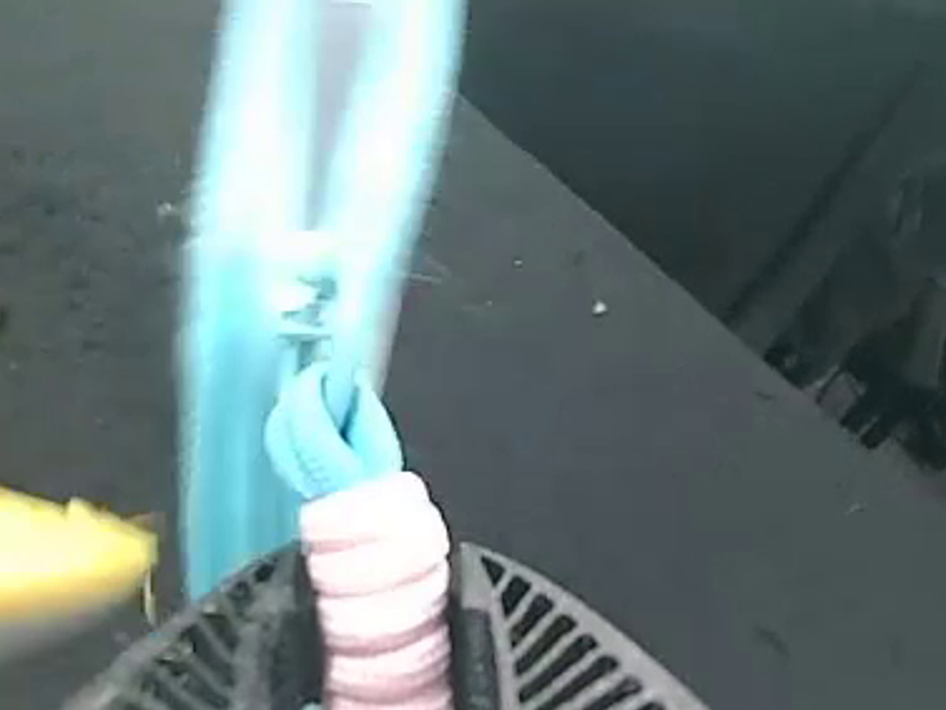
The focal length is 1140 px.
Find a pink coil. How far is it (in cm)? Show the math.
Position in the image: (375, 535)
Opposite edges: (326, 647), (446, 632)
Apparent span = sqrt((446 - 326)^2 + (647 - 632)^2) = 121 px
True span ≈ 1.3 cm
Depth = focal length * true span / apparent span = 1140 * 1.3 / 121 = 12.2 cm
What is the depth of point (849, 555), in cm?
45.5
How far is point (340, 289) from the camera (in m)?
0.151
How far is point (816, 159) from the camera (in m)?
0.711
